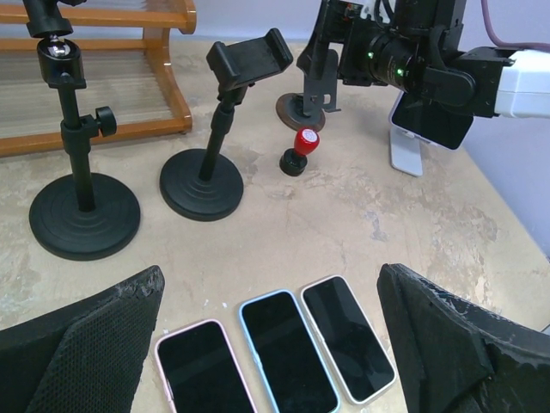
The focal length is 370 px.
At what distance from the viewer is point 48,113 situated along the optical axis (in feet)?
1.637

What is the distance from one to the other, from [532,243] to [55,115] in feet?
2.754

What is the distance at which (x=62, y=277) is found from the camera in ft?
1.313

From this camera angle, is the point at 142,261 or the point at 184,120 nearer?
the point at 142,261

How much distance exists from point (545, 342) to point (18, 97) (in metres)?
0.598

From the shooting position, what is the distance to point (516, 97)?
1.122ft

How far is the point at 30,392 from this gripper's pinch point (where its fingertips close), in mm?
88

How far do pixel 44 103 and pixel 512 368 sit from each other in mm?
584

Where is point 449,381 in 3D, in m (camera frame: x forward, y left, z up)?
(0.091, -0.045, -0.045)

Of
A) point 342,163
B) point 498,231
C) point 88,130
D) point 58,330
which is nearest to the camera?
point 58,330

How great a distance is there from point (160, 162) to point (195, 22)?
0.183 meters

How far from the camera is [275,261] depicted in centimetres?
49.1

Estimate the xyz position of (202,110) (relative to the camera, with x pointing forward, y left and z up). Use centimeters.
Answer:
(59.1, 11.3, 15.1)

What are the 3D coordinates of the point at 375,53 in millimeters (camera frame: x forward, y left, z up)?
(442, -123, 185)

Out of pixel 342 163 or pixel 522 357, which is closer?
pixel 522 357

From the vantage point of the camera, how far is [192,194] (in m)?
0.485

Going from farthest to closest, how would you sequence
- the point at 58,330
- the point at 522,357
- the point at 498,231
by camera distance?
the point at 498,231
the point at 58,330
the point at 522,357

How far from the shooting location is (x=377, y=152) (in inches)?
26.66

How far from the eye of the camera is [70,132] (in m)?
0.325

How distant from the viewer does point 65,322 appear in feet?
0.299

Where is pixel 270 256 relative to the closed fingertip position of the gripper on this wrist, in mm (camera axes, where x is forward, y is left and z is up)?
(344, 7, -40)

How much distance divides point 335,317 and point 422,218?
0.882ft

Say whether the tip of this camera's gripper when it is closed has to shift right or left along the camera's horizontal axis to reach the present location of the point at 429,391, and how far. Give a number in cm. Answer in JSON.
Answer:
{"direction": "right", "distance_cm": 4.4}

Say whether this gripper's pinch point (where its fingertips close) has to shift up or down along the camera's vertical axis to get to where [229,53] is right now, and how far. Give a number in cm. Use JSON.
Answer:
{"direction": "up", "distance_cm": 15.4}

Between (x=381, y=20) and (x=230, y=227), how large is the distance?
333 mm

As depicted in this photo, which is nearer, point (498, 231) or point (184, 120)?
point (184, 120)

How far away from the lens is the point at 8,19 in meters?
0.358
